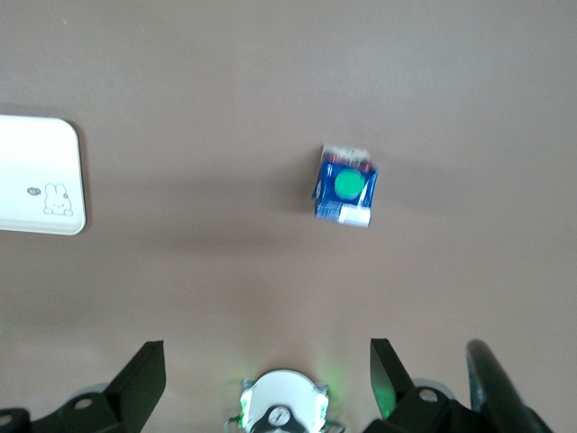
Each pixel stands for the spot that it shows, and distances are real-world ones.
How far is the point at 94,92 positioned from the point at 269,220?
387mm

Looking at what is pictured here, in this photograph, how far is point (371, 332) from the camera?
711 millimetres

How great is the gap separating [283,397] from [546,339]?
53.6 cm

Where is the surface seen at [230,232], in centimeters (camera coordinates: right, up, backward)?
(-11.6, -2.8, -67.1)

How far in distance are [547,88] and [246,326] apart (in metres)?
0.691

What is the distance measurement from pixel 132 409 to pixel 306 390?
679 millimetres

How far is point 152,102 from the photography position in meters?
0.614

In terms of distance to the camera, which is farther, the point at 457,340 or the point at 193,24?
the point at 457,340

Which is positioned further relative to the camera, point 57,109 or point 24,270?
point 24,270

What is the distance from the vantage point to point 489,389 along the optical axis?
0.112m

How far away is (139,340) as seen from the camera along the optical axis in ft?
2.484

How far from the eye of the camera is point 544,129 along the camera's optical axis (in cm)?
58.0

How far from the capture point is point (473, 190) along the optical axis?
617 millimetres

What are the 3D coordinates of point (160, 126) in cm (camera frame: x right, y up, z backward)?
(-23.3, 16.4, -62.4)

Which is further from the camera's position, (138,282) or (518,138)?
(138,282)

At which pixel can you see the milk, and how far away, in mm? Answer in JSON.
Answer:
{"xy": [345, 184], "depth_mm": 429}

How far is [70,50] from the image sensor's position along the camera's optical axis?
59.9cm

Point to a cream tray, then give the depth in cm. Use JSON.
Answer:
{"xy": [36, 177], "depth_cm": 65.9}

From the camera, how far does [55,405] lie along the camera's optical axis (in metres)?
0.827
